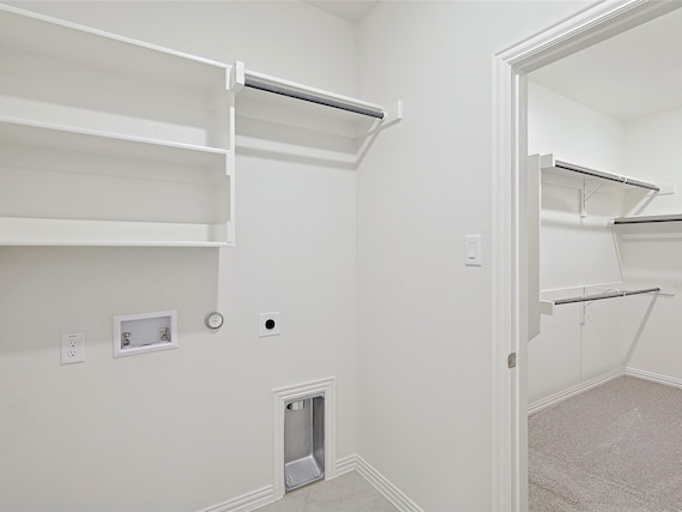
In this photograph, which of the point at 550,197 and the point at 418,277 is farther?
the point at 550,197

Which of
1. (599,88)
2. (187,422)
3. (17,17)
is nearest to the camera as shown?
(17,17)

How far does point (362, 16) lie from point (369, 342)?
1867 mm

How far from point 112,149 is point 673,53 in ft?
11.2

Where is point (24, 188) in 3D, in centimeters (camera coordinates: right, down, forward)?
(-116, -25, 136)

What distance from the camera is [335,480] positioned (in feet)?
6.78

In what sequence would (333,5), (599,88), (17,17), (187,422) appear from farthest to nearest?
1. (599,88)
2. (333,5)
3. (187,422)
4. (17,17)

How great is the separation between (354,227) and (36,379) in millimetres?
1588

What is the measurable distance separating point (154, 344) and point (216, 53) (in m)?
1.37

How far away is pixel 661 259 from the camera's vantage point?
362 cm

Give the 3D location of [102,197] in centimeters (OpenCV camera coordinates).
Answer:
(-96, -24, 150)

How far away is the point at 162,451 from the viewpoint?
165cm

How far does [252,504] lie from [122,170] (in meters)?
1.69

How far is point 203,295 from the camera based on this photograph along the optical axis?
173 centimetres

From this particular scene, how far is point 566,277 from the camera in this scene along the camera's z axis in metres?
3.21

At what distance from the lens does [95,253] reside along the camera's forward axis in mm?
1499

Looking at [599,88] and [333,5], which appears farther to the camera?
[599,88]

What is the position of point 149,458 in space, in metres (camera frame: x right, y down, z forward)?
(-0.84, 0.89, 1.62)

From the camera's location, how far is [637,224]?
373cm

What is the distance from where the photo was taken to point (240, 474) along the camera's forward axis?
1.83 metres

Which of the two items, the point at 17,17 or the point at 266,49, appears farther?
the point at 266,49

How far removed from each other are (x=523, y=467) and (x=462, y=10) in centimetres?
187

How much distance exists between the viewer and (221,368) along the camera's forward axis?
177 cm
